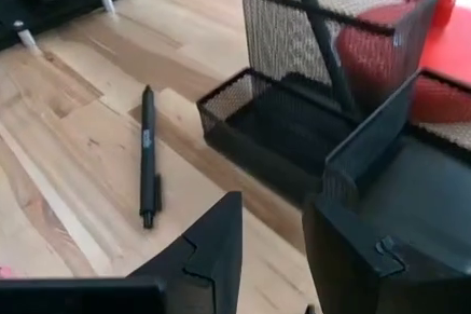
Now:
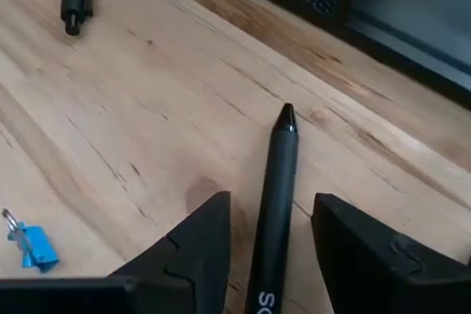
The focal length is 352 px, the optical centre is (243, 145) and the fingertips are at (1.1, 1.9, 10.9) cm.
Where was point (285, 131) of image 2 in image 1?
out of view
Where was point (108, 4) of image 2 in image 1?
[173, 200]
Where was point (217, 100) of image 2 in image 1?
[256, 294]
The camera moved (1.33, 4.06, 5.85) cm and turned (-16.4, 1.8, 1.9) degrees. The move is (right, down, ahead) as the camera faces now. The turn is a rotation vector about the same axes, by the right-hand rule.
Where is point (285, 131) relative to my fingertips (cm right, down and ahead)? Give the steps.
In image 1: out of view, so can't triangulate
Depth ≈ 12.0 cm
Right of the camera = (x - centre x) × depth / focal length = (285 - 243) × 12.0 / 352 = 1.4 cm
Down from the camera = (y - centre y) × depth / focal length = (131 - 145) × 12.0 / 352 = -0.5 cm
Offset = (right, down, depth) - fingertips = (1.4, -0.5, 12.0) - (1.1, 1.9, 10.9) = (0.3, -2.4, 1.1) cm
Is that point where the fingertips would close? no
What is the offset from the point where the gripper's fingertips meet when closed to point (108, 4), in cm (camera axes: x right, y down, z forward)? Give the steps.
In image 1: (173, 200)
Lens distortion: small
Corrected for the turn = (173, 200) rotated by (16.4, -1.8, -1.9) degrees = (162, 101)
Shift in y = 101 - 4 = 97 px
Pixels from centre = 101 - 145 = -44 px
Depth = (focal length × move down - pixels from centre × move ahead) / shift = (352 × 4.06 - (-44) × 5.85) / 97 = (1429.12 - (-257.4)) / 97 = 1686.52 / 97 = 17.4 cm
Right of the camera = (x - centre x) × depth / focal length = (108 - 243) × 17.4 / 352 = -6.7 cm
Down from the camera = (y - centre y) × depth / focal length = (4 - 145) × 17.4 / 352 = -7.0 cm
Offset = (right, down, depth) - fingertips = (-6.7, -7.0, 17.4) - (1.1, 1.9, 10.9) = (-7.8, -8.9, 6.5) cm
Is that point where the fingertips would close? no
